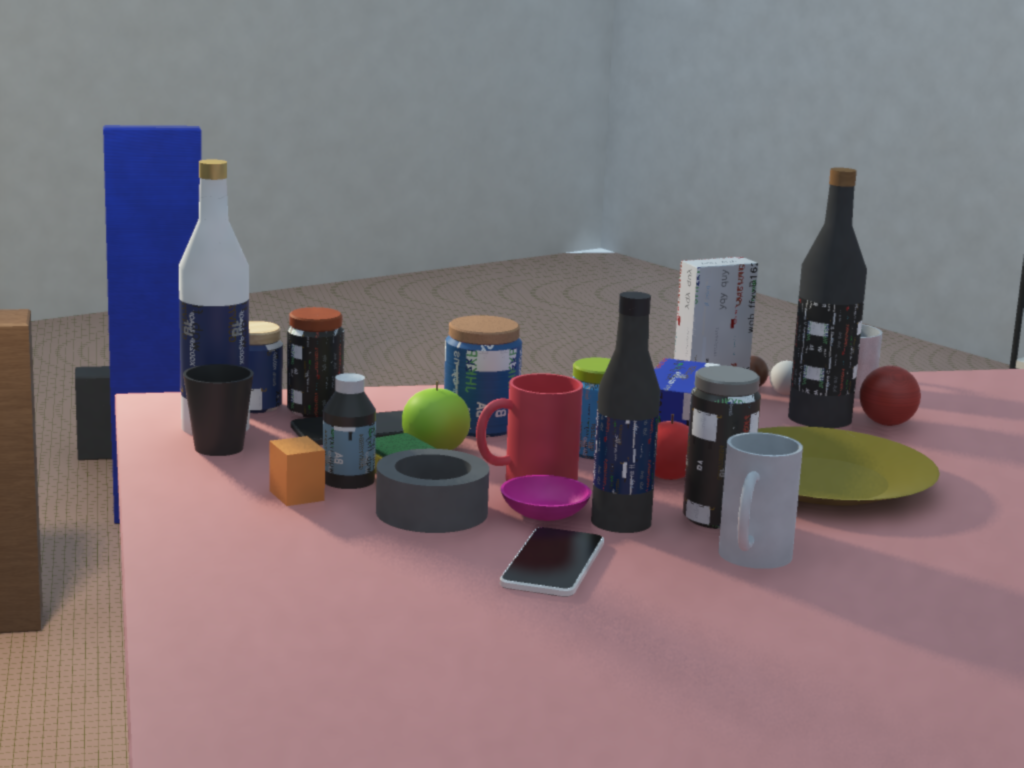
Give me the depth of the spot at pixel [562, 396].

1.74 metres

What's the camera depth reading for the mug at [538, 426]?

1.74 metres

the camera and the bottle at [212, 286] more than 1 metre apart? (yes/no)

Yes

